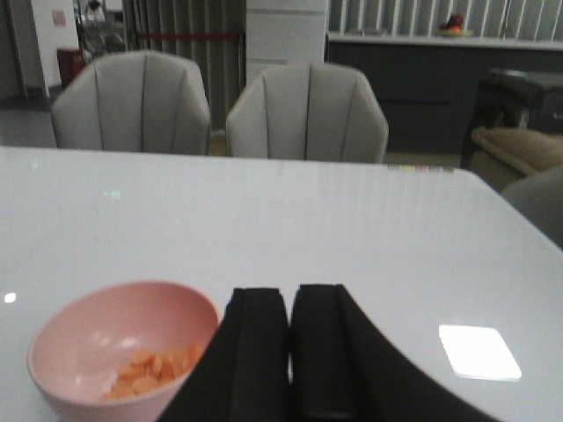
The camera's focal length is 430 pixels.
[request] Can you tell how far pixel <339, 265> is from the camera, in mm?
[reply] 536 millimeters.
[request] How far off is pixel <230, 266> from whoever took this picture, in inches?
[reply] 20.7 inches.
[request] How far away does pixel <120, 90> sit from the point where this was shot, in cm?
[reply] 136.0 centimeters.
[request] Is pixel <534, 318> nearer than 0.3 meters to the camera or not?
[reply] No.
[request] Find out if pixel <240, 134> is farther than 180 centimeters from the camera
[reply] No.
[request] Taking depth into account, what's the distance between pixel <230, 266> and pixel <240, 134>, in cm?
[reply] 77.8 centimeters.
